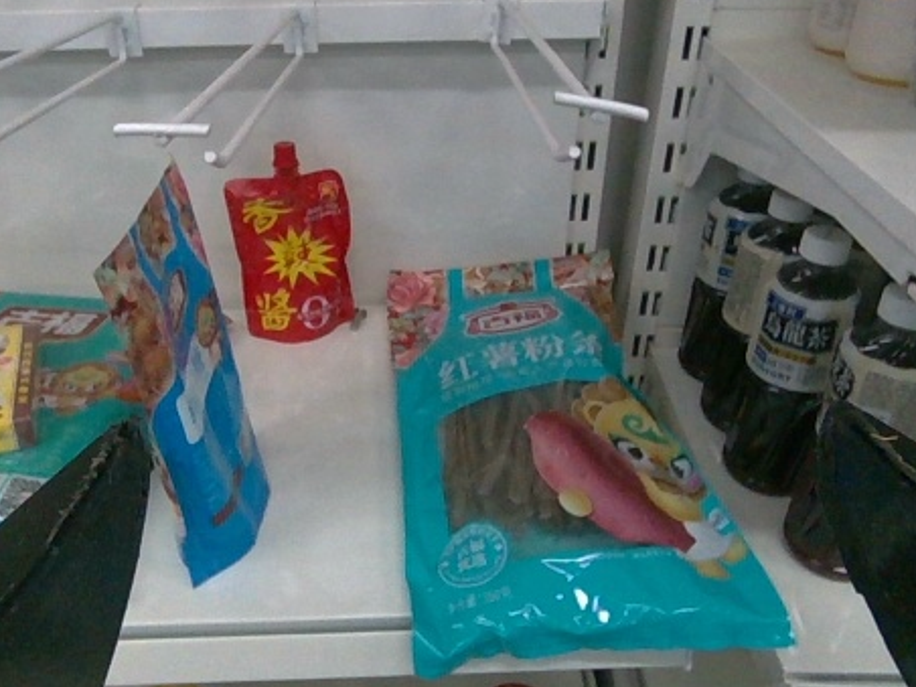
### Looking at the gripper, is the noodle packet near (578, 456) off to its left or its right?
right

### Would the hand remain short of the noodle packet near (578, 456) following a 60 cm forward move along its axis? (yes/no)
no

